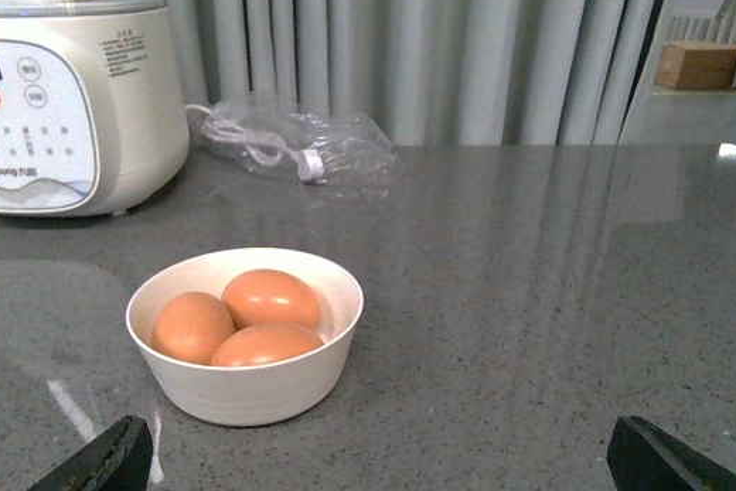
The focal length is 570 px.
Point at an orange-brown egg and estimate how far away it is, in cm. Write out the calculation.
Pixel: (263, 295)
Edge pixels: (222, 297), (317, 299)
Size in the image = √((317 - 222)² + (299 - 297)²) = 95 px
Actual size ≈ 5.2 cm
Depth = focal length × actual size / size in the image = 570 × 5.2 / 95 = 31.2 cm
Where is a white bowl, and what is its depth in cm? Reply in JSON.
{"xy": [263, 394], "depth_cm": 24.8}
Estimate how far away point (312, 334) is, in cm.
27.1
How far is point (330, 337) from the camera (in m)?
0.312
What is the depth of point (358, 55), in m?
0.676
